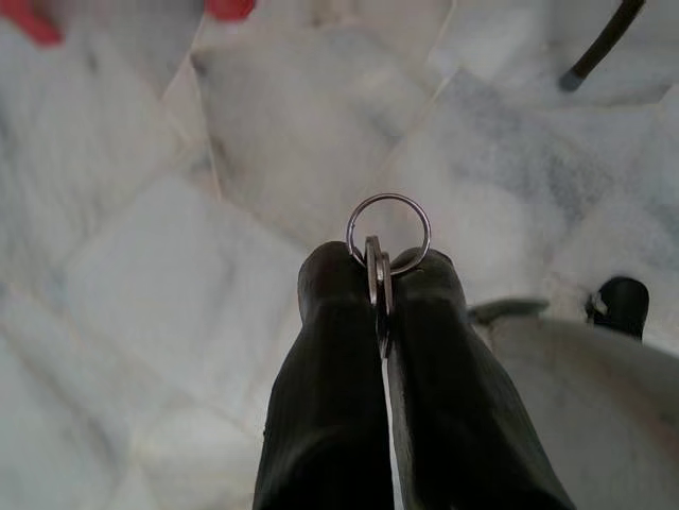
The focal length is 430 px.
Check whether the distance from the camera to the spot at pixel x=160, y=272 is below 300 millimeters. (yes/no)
No.
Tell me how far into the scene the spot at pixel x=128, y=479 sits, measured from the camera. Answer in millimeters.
694 millimeters.
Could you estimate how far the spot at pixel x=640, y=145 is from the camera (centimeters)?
57.4 centimeters.
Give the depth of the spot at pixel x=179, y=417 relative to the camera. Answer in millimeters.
675 millimeters.
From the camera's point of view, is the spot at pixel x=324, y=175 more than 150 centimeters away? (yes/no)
No.
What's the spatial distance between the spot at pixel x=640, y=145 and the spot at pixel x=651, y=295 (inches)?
8.1 inches.
